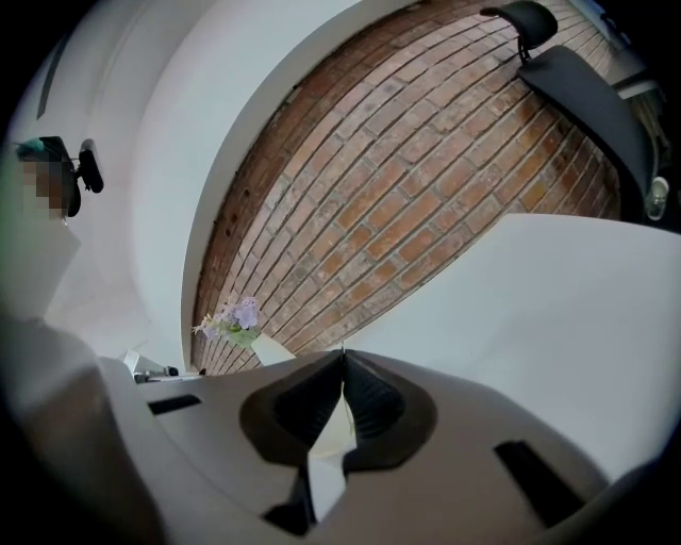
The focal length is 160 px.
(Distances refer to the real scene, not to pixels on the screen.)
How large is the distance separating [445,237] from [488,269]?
15.1cm

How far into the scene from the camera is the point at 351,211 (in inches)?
16.69

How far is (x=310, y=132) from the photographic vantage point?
1.261 feet

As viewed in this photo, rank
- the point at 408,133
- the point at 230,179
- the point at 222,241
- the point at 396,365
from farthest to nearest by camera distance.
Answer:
the point at 222,241 > the point at 230,179 > the point at 408,133 > the point at 396,365

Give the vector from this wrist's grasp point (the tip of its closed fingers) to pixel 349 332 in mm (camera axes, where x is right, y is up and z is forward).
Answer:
(33, -159, 441)

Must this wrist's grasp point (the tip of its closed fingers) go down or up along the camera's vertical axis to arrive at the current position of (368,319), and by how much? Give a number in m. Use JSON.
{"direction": "down", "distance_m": 0.102}

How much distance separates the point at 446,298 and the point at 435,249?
5.71 inches

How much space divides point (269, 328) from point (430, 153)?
2.831 feet

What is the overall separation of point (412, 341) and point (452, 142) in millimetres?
487

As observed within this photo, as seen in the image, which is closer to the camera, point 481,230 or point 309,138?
point 481,230

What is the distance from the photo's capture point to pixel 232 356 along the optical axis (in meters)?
0.925

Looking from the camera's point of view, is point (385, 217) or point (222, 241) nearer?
point (385, 217)

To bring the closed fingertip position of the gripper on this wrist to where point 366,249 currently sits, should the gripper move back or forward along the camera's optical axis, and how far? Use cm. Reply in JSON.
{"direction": "forward", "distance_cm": 33.6}

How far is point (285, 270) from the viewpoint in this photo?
0.552 metres

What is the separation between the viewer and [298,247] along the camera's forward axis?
508 mm

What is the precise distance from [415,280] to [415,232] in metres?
0.132

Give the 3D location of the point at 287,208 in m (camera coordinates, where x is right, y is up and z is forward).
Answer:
(-0.173, 0.205, 0.478)

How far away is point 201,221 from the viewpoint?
0.484m

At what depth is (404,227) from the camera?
39.5 centimetres

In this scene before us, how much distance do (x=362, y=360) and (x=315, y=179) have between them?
18.64 inches

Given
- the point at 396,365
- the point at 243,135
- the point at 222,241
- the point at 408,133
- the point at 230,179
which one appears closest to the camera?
the point at 396,365

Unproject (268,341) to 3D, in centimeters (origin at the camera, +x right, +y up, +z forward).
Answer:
(-19.1, -17.9, 37.9)

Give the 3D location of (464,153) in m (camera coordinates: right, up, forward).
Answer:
(0.308, 0.299, 0.292)

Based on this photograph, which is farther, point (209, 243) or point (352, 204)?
point (209, 243)

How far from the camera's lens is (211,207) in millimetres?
474

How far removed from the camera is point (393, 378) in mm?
71

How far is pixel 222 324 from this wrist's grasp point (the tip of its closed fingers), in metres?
0.353
